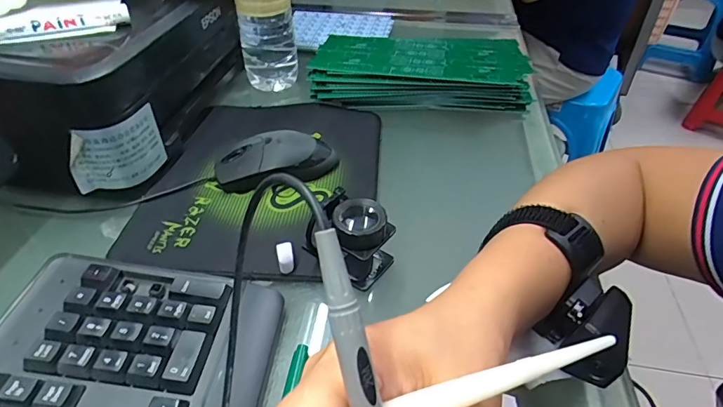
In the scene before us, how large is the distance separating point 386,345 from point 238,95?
47.3 cm

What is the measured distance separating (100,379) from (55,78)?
22.2 centimetres

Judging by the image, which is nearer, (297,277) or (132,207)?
(297,277)

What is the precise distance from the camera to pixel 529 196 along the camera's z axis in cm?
28.2

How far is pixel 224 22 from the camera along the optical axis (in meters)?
0.51

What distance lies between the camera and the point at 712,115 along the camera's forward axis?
1.72 metres

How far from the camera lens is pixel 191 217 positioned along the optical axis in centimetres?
39.6

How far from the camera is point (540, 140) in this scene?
1.581ft

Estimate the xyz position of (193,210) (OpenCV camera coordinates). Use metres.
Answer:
(-0.149, 0.006, 0.403)

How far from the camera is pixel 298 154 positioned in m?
0.42

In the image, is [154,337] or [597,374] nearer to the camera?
[597,374]

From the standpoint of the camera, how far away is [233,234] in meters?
0.38

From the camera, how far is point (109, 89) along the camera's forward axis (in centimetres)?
35.7

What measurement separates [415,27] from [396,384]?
662 millimetres

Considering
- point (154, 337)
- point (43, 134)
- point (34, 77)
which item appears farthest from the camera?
point (43, 134)

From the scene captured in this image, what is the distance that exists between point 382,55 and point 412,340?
443 millimetres

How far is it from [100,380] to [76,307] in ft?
0.17

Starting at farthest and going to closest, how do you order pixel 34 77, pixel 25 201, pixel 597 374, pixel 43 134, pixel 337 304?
pixel 25 201, pixel 43 134, pixel 34 77, pixel 597 374, pixel 337 304

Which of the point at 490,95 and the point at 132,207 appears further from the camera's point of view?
the point at 490,95

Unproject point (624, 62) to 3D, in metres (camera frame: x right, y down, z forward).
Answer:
(1.005, -0.538, 1.741)

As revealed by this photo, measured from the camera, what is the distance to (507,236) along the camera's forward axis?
256 mm

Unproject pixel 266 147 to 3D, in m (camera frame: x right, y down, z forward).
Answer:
(-0.087, -0.051, 0.416)

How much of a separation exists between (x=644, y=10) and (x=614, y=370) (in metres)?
1.67
